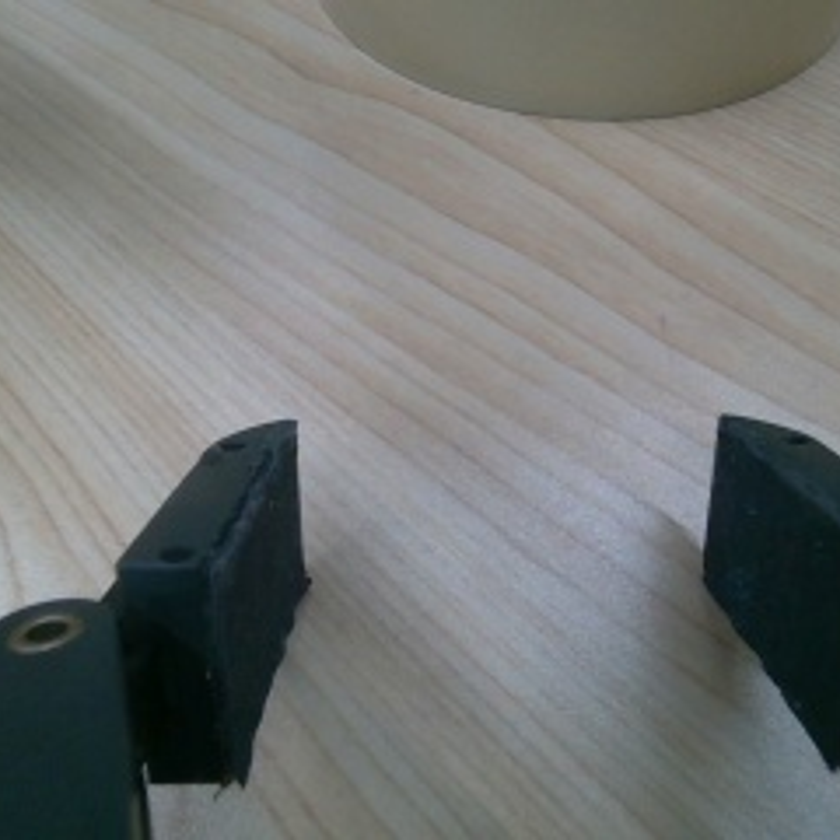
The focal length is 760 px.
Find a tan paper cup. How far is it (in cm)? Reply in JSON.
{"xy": [596, 61], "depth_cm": 14.4}
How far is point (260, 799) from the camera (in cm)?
9.2
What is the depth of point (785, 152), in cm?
15.1
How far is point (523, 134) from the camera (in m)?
0.154
